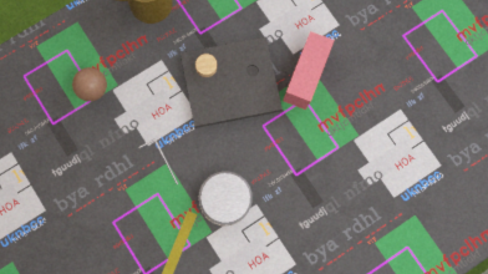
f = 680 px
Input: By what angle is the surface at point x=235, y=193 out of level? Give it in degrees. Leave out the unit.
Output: 0
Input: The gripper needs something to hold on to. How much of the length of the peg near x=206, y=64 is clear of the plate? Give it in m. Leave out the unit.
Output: 0.018
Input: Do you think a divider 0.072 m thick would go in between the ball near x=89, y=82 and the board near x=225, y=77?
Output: Yep
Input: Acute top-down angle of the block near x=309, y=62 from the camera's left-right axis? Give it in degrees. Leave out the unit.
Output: 69
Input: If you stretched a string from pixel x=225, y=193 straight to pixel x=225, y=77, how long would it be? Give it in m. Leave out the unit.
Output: 0.196
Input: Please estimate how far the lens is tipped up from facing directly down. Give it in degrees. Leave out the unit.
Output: 11
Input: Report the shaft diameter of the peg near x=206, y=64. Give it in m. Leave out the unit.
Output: 0.035
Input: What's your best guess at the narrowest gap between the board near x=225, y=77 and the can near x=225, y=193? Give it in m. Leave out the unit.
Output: 0.083
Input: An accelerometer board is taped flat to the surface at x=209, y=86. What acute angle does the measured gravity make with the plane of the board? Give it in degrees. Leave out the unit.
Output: 90
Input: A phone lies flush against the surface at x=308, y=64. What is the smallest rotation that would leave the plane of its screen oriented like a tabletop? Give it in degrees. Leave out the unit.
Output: 0
